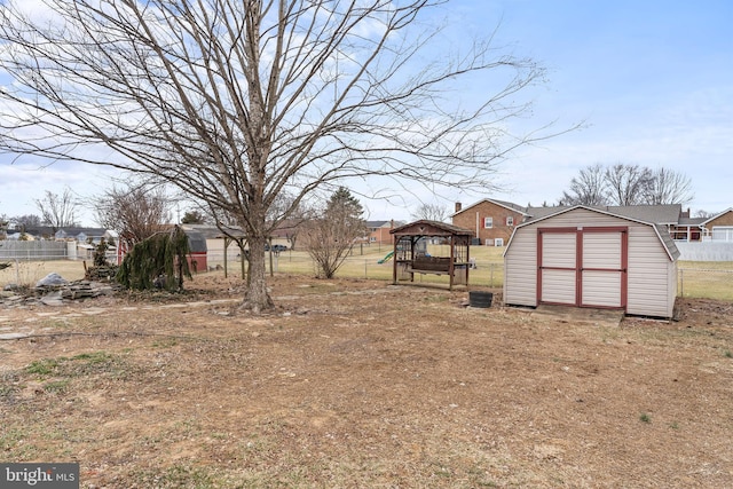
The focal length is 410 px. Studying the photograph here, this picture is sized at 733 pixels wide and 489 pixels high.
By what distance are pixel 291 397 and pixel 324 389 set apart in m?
0.40

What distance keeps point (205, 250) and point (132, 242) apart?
4.18 metres

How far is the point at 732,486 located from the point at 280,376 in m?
4.12

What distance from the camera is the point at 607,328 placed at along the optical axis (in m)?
8.28

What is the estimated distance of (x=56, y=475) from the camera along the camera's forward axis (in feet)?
8.61

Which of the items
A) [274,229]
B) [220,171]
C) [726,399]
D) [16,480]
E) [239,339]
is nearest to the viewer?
[16,480]

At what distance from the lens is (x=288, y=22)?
8.56m

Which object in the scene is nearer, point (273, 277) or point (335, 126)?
point (335, 126)

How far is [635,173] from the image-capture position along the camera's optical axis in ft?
144

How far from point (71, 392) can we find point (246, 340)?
270 centimetres

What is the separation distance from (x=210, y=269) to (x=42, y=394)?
1860 cm

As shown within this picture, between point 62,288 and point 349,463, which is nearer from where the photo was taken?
point 349,463

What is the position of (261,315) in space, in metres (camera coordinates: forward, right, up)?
(8.91, -2.29, -1.55)

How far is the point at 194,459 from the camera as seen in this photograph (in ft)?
9.34

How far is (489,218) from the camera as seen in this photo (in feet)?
141

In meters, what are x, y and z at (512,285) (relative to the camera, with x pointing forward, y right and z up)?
(10.73, 3.84, -1.08)

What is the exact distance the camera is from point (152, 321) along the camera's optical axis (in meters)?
8.00

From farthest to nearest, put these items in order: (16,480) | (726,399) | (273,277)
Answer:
(273,277) → (726,399) → (16,480)

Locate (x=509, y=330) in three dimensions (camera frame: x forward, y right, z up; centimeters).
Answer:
(789, 276, -166)

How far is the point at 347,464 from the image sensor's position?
285cm

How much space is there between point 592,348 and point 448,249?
29.9 meters

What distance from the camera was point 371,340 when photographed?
22.1ft

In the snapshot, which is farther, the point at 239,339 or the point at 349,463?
the point at 239,339
